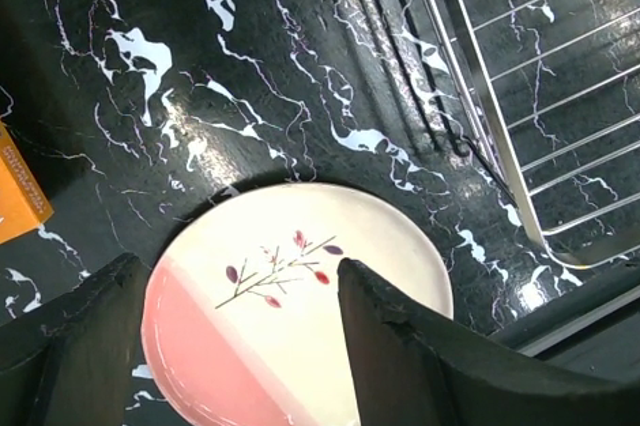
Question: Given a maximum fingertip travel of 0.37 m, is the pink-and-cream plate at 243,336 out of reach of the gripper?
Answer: No.

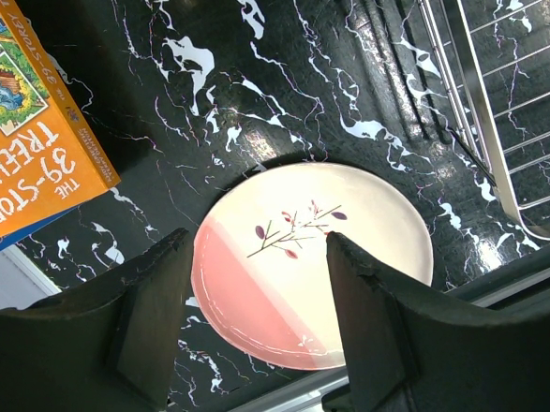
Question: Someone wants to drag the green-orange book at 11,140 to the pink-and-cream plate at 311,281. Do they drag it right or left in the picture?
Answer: Right.

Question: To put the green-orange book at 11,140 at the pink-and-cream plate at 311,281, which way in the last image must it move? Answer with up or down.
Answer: Down.

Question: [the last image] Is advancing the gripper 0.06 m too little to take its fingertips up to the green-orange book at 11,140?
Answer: Yes.

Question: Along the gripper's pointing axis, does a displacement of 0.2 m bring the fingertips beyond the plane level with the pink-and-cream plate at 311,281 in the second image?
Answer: Yes.

